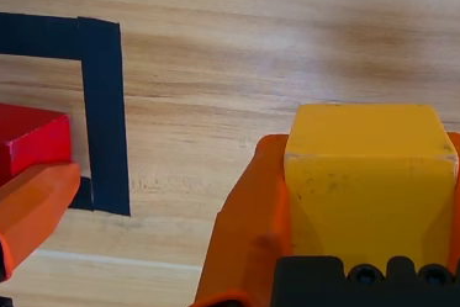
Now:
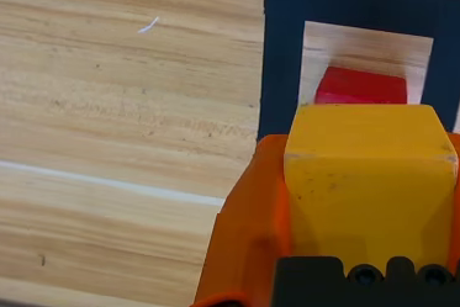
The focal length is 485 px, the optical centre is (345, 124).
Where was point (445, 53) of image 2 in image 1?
[97, 75]
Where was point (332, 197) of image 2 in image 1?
moved
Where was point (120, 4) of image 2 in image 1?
out of view
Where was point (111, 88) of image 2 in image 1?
out of view
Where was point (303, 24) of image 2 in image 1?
out of view
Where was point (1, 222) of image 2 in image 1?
out of view
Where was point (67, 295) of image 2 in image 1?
out of view
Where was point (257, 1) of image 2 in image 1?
out of view
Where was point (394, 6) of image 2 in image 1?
[35, 31]
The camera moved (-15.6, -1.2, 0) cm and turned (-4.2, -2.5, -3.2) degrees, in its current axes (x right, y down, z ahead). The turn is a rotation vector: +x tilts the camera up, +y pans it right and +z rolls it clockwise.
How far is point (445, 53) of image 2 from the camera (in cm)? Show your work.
Same point in image 1: (97, 75)
Lens distortion: small
Corrected for the turn = (97, 75) rotated by (4.2, 2.5, 3.2) degrees = (125, 27)
Parallax in x = 125 - 445 = -320 px
Pixels from centre = 125 - 345 = -220 px
Depth = (focal length × move right - pixels from centre × move ahead) / parallax = (485 × (-15.6) - (-220) × 0) / (-320) = (-7566 - 0) / (-320) = -7566 / (-320) = 23.6 cm
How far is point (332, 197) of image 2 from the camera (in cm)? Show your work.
Same point in image 1: it moved, so can't triangulate
Depth by eye ≈ 12.2 cm
